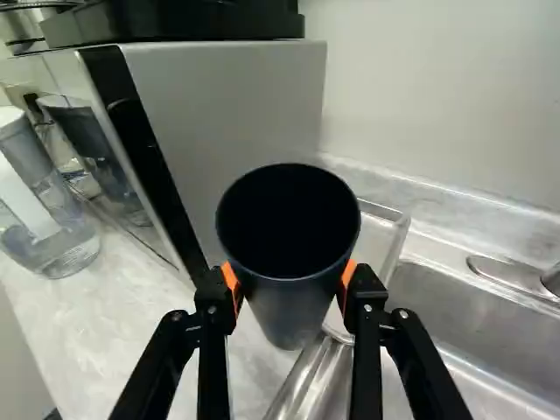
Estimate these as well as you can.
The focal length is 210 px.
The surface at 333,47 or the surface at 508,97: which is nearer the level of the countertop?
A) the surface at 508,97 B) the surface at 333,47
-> A)
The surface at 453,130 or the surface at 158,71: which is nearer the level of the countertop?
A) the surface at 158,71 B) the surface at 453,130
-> B)
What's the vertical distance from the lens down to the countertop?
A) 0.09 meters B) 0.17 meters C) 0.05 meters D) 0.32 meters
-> D)
